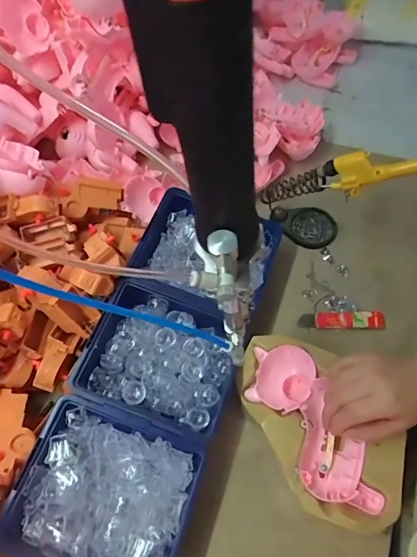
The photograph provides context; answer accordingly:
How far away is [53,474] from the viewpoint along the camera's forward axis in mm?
389

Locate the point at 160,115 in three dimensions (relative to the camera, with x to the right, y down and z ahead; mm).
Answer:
(-20, -69, 169)

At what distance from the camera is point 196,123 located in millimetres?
175

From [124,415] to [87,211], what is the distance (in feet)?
0.905

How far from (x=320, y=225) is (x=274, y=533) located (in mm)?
378

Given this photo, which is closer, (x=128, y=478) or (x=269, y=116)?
(x=128, y=478)

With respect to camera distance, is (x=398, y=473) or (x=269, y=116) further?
(x=269, y=116)

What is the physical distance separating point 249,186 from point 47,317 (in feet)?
1.074

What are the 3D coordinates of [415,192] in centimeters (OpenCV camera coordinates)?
(29.2, -12.0, 56.8)

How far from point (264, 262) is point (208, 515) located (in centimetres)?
29.2

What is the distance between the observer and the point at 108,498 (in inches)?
15.57

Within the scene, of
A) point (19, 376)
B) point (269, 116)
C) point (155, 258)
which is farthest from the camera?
point (269, 116)

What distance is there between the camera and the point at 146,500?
1.290ft

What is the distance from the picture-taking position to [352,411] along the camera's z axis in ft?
1.258

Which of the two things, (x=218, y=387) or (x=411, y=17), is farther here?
(x=411, y=17)

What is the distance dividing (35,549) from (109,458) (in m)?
0.095

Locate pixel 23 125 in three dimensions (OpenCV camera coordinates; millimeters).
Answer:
(-250, -207, 545)

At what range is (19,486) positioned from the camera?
1.257 feet

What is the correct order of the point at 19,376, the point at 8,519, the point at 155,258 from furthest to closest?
the point at 155,258, the point at 19,376, the point at 8,519

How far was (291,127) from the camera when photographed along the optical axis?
586mm

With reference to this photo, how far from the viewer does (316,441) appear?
1.384 ft

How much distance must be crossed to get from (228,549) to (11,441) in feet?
0.791

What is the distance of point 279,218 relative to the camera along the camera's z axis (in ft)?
1.849
